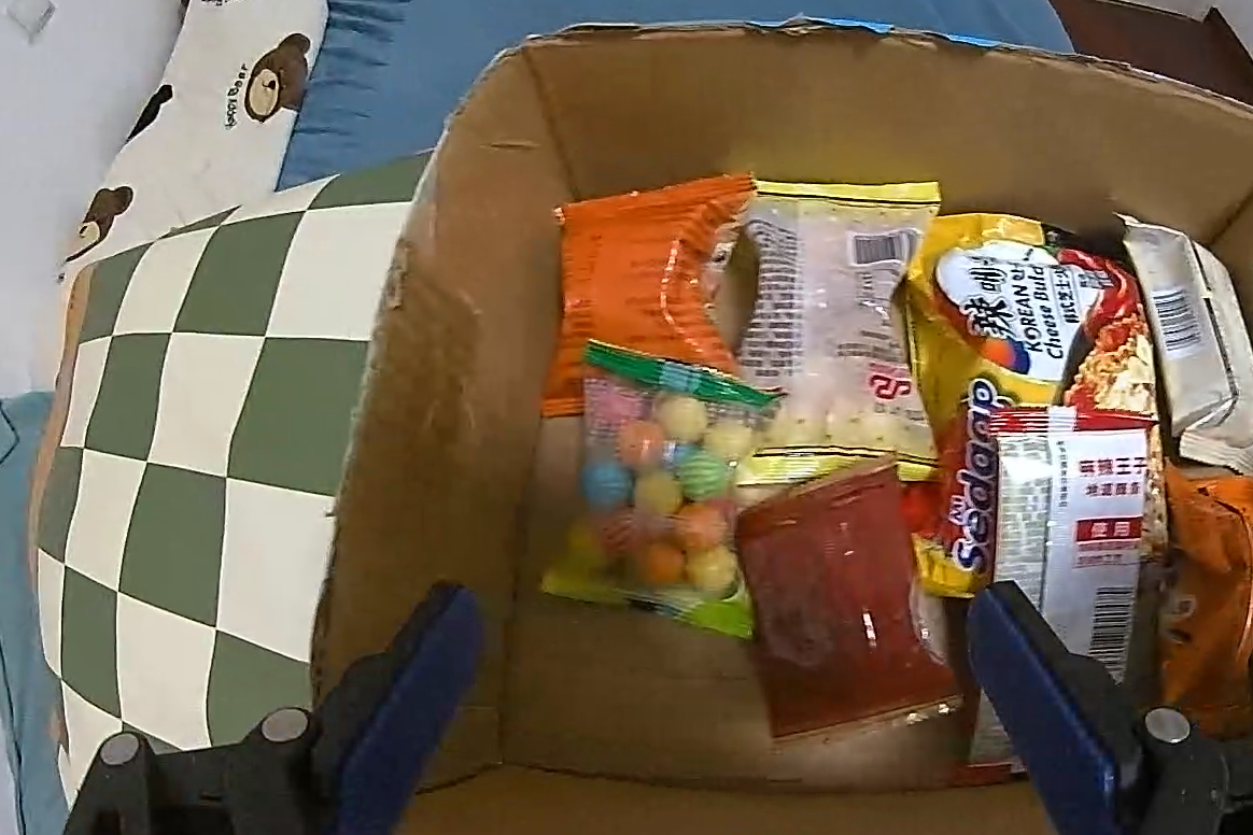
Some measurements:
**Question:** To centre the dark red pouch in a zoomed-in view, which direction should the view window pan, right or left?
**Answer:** right

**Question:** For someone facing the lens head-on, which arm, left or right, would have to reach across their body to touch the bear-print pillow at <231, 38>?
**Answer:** left

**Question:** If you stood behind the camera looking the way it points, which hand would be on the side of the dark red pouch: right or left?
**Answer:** right

